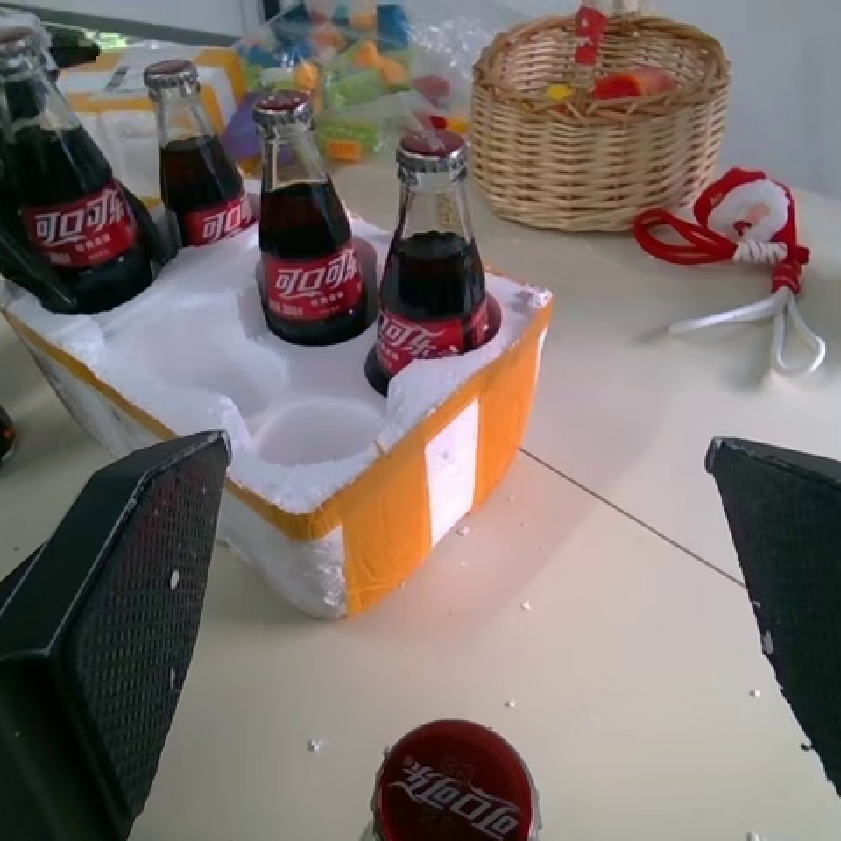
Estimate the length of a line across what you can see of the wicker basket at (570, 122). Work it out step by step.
True size ≈ 18.7 cm
Edge pixels: (472, 122), (724, 122)
Size in the image = 724 - 472 = 252 px
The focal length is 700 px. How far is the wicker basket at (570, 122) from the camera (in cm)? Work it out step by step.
Distance from the camera = focal length × true size / size in the image = 700 × 18.7 / 252 = 51.9 cm
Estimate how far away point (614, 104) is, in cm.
47.2
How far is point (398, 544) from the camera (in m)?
0.299
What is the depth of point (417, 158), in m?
0.255
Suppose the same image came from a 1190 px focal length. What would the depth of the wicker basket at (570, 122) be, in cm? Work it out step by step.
Distance from the camera = focal length × true size / size in the image = 1190 × 18.7 / 252 = 88.3 cm
